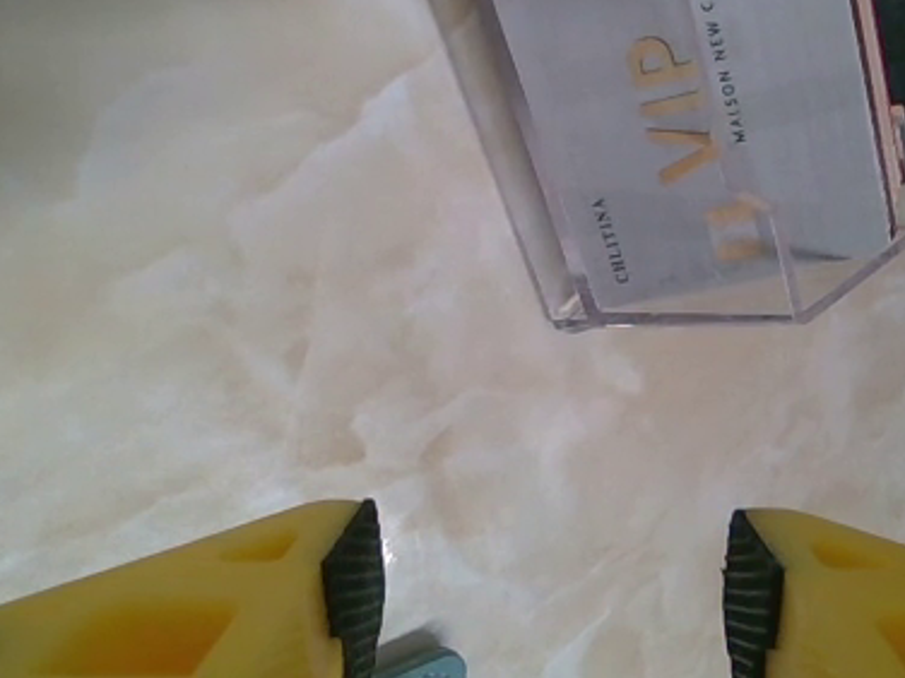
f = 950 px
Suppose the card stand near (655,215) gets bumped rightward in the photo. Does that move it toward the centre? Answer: No.
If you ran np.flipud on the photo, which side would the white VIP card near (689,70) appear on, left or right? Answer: Right.
